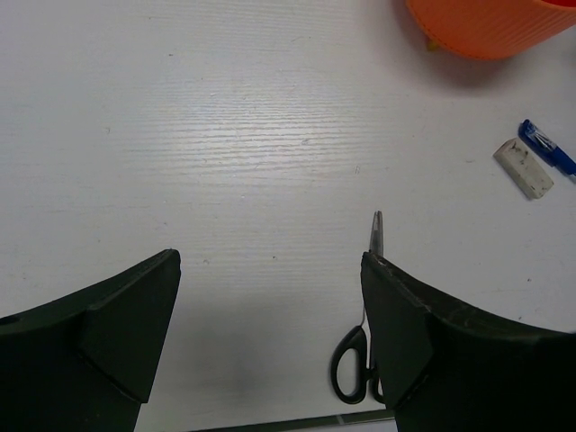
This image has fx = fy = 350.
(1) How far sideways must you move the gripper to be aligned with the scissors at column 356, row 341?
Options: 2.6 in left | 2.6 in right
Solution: 2.6 in right
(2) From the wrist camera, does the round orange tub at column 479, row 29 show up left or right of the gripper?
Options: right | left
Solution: right
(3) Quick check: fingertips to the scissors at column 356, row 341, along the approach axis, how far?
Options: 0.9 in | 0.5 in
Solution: 0.9 in
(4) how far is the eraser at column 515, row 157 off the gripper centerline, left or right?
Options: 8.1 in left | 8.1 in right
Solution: 8.1 in right
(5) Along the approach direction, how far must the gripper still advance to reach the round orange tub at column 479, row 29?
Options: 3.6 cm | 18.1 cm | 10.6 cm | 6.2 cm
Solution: 18.1 cm
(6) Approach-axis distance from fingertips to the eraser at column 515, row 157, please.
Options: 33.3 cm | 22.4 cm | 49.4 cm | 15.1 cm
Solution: 15.1 cm
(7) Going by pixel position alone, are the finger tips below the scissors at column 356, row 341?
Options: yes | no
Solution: no
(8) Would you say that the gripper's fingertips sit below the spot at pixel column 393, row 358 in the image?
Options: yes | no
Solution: no
